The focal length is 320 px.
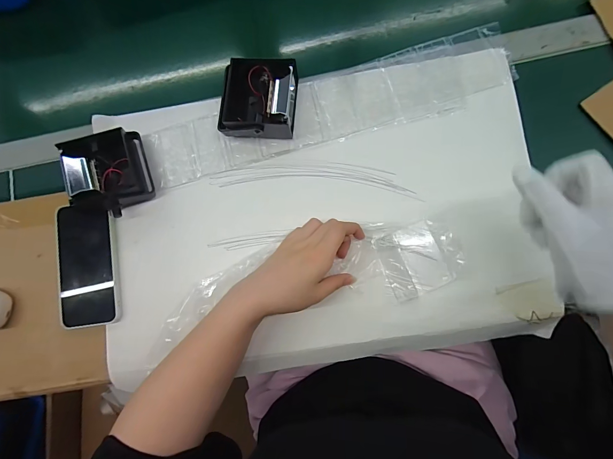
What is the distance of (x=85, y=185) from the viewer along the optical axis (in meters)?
0.385

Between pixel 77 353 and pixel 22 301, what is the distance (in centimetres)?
10.9

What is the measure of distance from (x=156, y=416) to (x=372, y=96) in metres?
0.432

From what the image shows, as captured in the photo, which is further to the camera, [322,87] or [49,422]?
[49,422]

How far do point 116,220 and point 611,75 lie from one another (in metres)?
0.648

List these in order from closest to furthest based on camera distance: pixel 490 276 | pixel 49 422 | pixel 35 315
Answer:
pixel 490 276 → pixel 35 315 → pixel 49 422

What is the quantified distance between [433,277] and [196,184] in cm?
31.8

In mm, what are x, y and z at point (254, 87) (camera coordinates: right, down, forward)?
(-69, -186, 412)

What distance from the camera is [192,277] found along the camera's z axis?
1.289ft

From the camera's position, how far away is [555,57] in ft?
1.343

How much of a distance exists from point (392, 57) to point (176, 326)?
0.439 metres

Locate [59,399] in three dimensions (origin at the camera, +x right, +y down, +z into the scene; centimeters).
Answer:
(-64.6, 44.4, 81.3)

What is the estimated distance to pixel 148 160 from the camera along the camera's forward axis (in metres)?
0.417

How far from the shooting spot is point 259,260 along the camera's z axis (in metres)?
0.377

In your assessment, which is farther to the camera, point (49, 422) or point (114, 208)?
point (49, 422)

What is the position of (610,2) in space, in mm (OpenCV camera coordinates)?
(422, -315, 445)

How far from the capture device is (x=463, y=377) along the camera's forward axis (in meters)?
0.459

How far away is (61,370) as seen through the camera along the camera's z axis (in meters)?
0.394

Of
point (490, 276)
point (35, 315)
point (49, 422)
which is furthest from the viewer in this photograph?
point (49, 422)

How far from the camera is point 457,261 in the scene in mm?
380

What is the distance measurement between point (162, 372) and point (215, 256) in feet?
0.459

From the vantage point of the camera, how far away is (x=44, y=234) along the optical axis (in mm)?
412
